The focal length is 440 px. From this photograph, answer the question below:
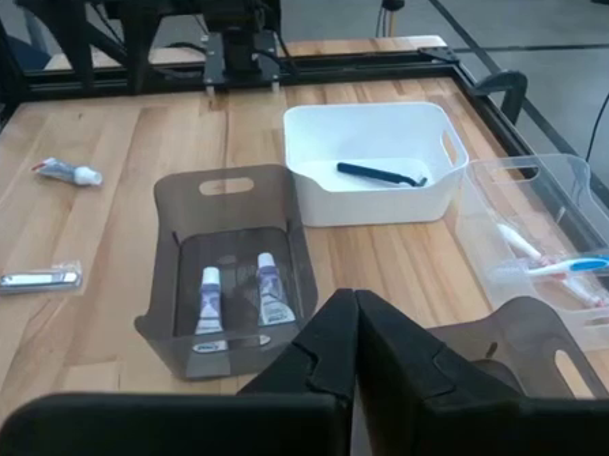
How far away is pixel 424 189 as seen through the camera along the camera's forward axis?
470 mm

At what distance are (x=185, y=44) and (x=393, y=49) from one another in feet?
1.31

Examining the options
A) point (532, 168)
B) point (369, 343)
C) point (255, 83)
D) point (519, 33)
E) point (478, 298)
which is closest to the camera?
point (369, 343)

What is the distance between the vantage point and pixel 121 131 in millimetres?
662

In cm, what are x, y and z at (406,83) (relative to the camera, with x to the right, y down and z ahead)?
(17.7, -25.0, 75.5)

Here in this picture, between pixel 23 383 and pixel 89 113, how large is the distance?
0.46 metres

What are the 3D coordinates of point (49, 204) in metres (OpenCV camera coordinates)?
(-0.312, -0.029, 0.548)

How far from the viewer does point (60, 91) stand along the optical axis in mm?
725

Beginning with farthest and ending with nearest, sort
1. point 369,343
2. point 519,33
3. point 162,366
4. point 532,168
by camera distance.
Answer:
1. point 519,33
2. point 532,168
3. point 162,366
4. point 369,343

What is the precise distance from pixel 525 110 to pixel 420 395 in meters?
2.71

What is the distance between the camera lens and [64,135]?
0.66 metres

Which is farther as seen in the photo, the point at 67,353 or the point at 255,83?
the point at 255,83

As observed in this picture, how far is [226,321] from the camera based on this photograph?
0.42 meters

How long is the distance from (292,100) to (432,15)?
3229mm

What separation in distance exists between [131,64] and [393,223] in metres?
0.32

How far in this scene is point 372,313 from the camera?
0.287ft

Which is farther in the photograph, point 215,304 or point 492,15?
point 492,15

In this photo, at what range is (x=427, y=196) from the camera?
480 millimetres

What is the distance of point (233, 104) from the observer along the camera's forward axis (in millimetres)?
714

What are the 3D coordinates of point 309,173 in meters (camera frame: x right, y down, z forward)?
(0.008, -0.070, 0.568)

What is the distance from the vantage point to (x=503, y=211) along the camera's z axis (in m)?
0.51

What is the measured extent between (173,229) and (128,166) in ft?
0.58
